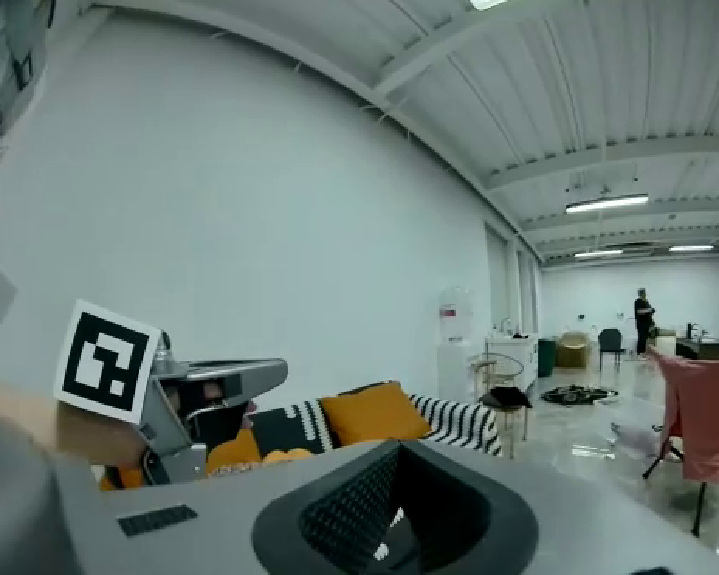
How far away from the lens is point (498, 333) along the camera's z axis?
263.8cm

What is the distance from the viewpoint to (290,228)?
47.79 inches

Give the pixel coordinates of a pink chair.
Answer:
[712, 423]

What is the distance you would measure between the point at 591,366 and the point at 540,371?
1.428m

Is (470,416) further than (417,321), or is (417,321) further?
(417,321)

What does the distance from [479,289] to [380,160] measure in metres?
1.756

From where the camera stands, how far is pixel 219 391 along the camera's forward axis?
0.555 ft

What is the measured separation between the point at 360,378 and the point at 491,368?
48.12 inches

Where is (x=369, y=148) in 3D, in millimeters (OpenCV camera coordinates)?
(43, -1028, 1655)

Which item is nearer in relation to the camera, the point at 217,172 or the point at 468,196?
the point at 217,172

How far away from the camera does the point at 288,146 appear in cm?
125.6

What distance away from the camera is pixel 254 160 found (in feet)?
3.706

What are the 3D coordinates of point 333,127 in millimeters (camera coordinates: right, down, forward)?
(-200, -1056, 1469)

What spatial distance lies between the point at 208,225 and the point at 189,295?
11.88 inches

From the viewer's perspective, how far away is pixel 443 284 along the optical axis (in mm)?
2017

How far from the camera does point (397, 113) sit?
1.650 m

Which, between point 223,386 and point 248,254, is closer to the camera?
point 223,386

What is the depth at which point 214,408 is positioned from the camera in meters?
0.162
